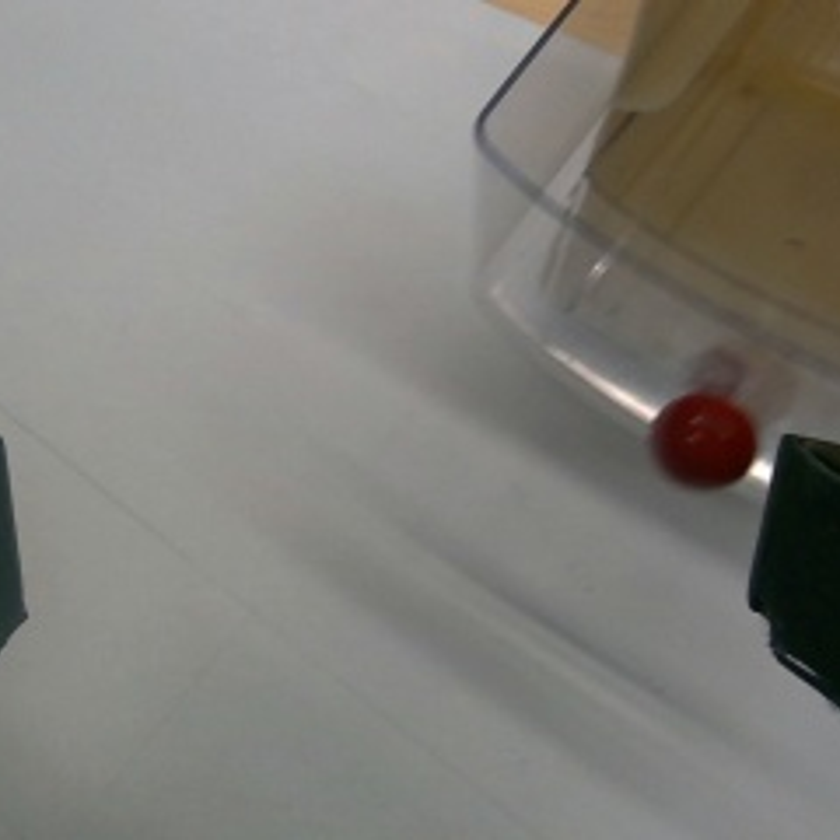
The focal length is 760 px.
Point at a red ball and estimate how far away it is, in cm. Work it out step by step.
Location: (705, 439)
Edge pixels: (703, 393), (703, 484)
Apparent size = 484 - 393 = 91 px
Real size ~ 1.5 cm
Depth = focal length * real size / apparent size = 760 * 1.5 / 91 = 12.5 cm
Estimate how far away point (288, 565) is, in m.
0.252
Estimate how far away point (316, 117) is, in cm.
34.5
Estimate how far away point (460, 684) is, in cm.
23.2
